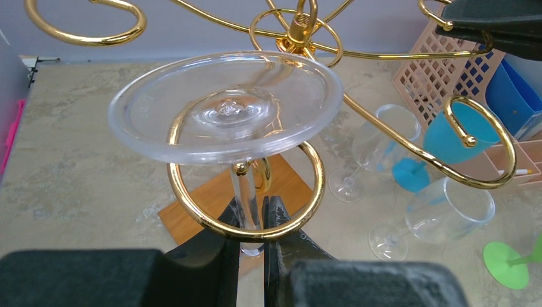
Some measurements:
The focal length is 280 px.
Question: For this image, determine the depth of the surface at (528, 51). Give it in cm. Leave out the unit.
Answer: 18.7

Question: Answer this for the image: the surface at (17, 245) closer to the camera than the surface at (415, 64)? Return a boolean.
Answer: True

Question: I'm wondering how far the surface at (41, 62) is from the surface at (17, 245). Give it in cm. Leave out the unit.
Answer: 38.6

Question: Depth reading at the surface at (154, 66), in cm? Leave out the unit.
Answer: 57.7

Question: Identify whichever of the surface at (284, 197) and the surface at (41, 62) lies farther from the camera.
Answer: surface at (41, 62)

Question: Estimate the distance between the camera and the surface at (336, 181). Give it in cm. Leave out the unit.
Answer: 48.9

